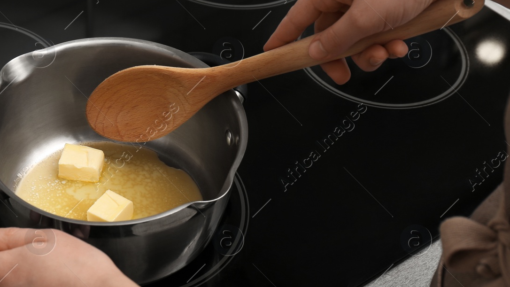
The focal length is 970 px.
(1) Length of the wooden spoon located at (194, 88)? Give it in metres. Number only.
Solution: 0.274
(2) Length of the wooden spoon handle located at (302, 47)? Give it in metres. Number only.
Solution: 0.179
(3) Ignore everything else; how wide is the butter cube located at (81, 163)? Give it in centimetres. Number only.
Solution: 3.1
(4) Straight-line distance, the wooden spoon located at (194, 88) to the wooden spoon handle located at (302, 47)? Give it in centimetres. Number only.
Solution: 7.5
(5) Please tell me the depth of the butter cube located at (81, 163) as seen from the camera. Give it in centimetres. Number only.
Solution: 68.5
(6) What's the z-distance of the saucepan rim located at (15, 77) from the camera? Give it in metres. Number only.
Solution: 0.667
